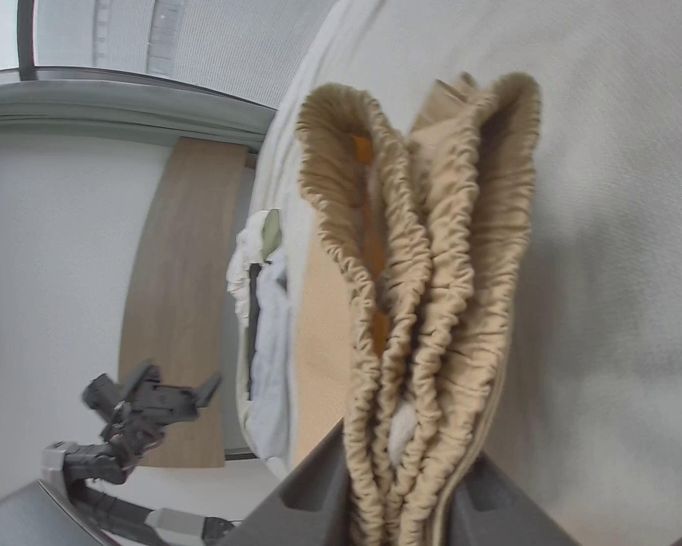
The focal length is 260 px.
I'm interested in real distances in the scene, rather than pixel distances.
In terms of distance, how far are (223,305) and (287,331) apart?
70.4 cm

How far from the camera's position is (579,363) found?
69 mm

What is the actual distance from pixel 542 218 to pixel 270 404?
1.539 feet

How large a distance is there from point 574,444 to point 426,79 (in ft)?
0.845

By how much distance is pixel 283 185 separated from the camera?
24.75 inches

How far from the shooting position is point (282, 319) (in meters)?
0.463

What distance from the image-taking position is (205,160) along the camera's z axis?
1.244 meters

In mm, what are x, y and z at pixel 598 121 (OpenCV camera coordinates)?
(102, -66, 63)

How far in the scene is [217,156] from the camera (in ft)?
4.178

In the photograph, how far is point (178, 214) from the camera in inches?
43.25

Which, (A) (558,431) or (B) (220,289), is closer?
(A) (558,431)

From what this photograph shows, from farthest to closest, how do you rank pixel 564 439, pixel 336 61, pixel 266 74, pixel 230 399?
pixel 266 74 > pixel 230 399 > pixel 336 61 > pixel 564 439

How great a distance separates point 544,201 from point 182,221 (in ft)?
4.270

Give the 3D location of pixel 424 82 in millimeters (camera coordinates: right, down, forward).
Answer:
(62, -159, 178)

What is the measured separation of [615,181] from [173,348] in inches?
45.43

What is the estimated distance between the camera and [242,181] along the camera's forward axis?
1.301 m

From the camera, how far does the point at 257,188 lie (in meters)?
1.138

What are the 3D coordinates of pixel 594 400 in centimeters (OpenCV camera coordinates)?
(9.2, 4.9, 6.0)

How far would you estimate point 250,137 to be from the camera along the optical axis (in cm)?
128.7

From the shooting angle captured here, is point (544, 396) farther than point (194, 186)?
No

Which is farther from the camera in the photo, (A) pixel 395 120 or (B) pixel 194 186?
(B) pixel 194 186

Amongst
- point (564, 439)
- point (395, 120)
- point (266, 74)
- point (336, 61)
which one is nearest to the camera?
point (564, 439)

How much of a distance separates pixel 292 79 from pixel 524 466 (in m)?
1.480
